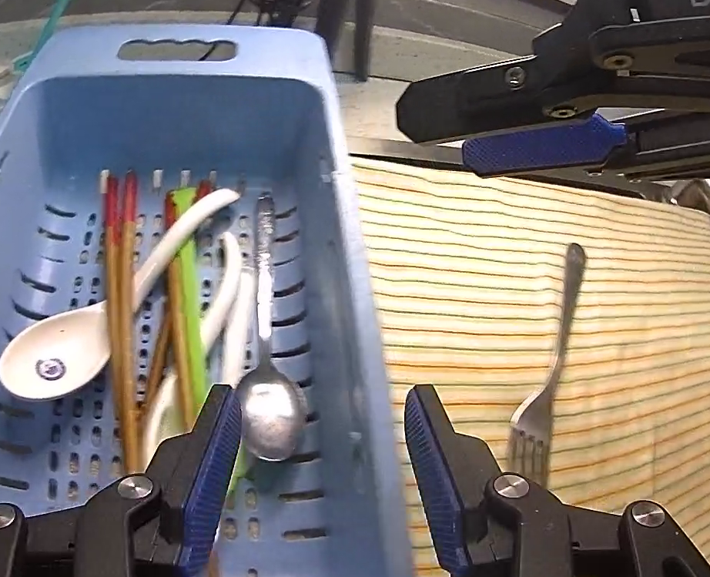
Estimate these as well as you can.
Depth comparison between the metal fork located at (537, 407) and the metal spoon located at (271, 424): which is farther? Answer in a sentence.
Answer: My answer is the metal fork.
Depth comparison between pixel (617, 226) and the green utensil located at (188, 293): which is farther? Answer in a sentence.
Answer: My answer is pixel (617, 226).
Depth comparison between pixel (153, 152) and pixel (66, 426): which is farther? Answer in a sentence.
Answer: My answer is pixel (153, 152).
